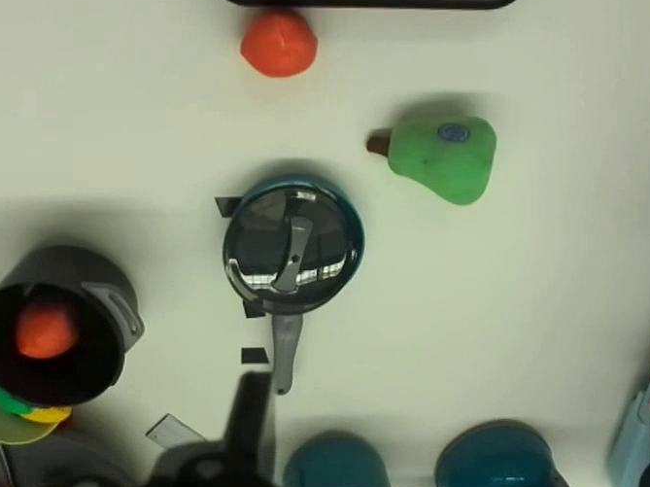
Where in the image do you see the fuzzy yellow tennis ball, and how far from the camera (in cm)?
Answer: Fuzzy yellow tennis ball not found.
Locate a blue pan with one point.
Answer: (285, 338)
Where in the image do you see the lid, and how far from the camera (in cm)?
Answer: (287, 255), 59 cm
Quick one: is the green plush pear under 3.9 cm wide?
Answer: No.
will need to grip the reddish ball at pixel (46, 330), how wide is it
Give it in cm. Roughly is fine.
Answer: 5
